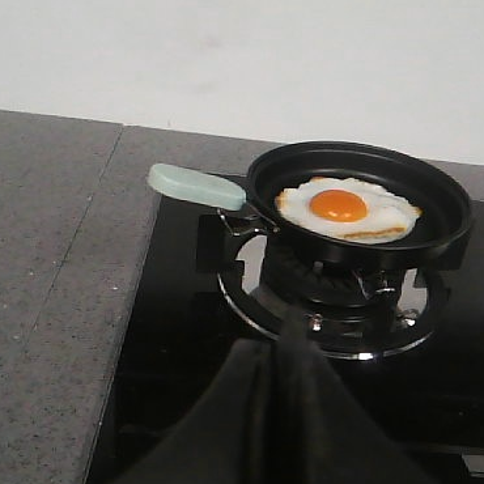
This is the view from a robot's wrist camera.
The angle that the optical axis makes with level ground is 33 degrees.
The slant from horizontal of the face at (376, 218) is 8 degrees.
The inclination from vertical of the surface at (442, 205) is 45 degrees.
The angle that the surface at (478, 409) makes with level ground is 0 degrees.
